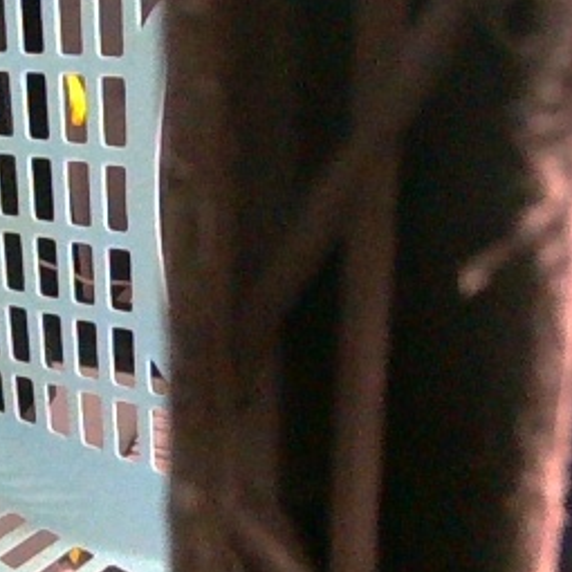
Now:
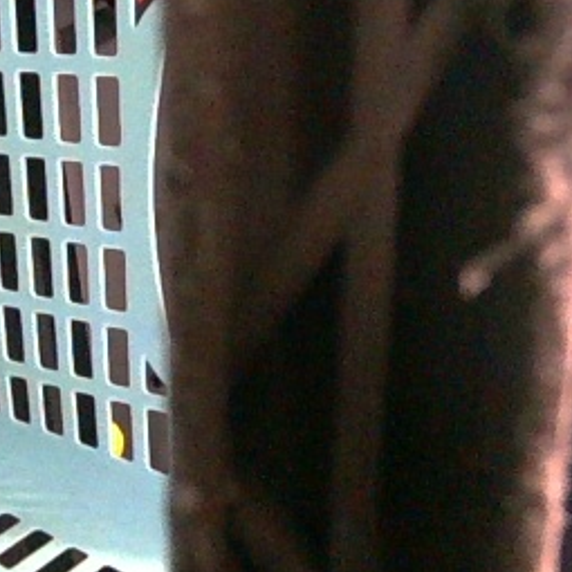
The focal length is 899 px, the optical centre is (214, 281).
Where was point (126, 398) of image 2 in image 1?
[132, 398]
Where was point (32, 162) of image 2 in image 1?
[38, 162]
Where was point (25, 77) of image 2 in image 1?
[31, 77]
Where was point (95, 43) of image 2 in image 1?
[101, 44]
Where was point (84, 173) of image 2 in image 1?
[89, 174]
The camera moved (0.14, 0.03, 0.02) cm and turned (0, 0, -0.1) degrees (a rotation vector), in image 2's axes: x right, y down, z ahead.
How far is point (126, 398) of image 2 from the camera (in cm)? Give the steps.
In image 1: (132, 398)
Lens distortion: small
Corrected for the turn = (132, 398) rotated by (0, 0, 0.1) degrees = (132, 398)
Parallax in x = 132 − 126 = 6 px, too small to triangulate
Depth by eye ≈ 31.0 cm
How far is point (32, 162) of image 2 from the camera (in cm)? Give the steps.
In image 1: (38, 162)
Lens distortion: small
Corrected for the turn = (38, 162) rotated by (0, 0, 0.1) degrees = (38, 162)
Parallax in x = 38 − 32 = 6 px, too small to triangulate
Depth by eye ≈ 30.6 cm
